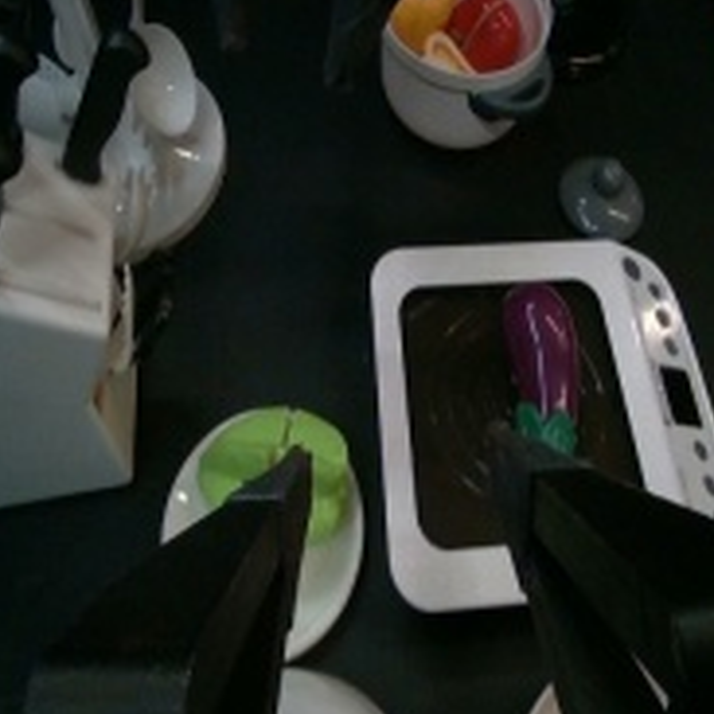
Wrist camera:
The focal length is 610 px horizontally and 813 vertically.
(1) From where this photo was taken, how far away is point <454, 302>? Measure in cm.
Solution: Around 33.5 centimetres
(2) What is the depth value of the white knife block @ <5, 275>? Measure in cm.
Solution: Around 22.0 centimetres
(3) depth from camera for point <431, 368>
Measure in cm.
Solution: Around 31.7 centimetres
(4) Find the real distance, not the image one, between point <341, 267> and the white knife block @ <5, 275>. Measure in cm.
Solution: Around 20.0 centimetres
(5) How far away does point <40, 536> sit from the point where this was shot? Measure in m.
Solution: Around 0.303 metres
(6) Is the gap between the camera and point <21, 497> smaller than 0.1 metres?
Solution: No
